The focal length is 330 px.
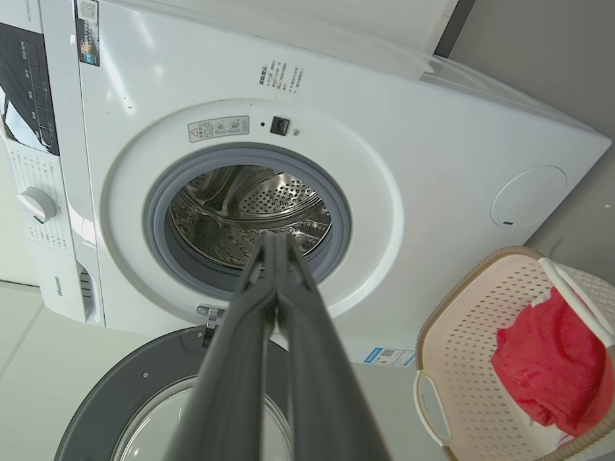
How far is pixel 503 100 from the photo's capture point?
1.445 feet

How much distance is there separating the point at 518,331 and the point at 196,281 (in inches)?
21.08

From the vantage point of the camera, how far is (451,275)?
2.029ft

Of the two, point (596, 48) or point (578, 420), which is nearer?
point (578, 420)

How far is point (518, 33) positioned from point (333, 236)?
0.608 m

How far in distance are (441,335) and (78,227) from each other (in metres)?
0.646

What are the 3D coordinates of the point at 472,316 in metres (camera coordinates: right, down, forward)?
(0.278, 0.146, 0.584)

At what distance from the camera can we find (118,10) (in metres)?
0.307

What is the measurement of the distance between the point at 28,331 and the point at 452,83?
1.661 m

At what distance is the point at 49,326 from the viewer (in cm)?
122.9

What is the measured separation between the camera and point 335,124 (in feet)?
1.382

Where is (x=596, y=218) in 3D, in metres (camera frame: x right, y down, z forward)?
(0.428, -0.017, 0.514)

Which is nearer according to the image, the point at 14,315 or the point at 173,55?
the point at 173,55

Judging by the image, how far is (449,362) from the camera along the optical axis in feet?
1.989

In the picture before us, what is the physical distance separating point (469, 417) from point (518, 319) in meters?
0.175

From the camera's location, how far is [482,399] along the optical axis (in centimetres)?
57.3

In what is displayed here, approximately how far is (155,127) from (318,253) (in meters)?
0.352

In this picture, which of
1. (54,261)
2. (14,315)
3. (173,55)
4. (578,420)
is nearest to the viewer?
(173,55)

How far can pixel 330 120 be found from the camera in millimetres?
415

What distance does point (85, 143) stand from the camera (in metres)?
0.398

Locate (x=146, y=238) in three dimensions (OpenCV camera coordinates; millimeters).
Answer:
(-273, 14, 523)

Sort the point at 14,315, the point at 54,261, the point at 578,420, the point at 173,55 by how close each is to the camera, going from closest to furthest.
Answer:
1. the point at 173,55
2. the point at 578,420
3. the point at 54,261
4. the point at 14,315
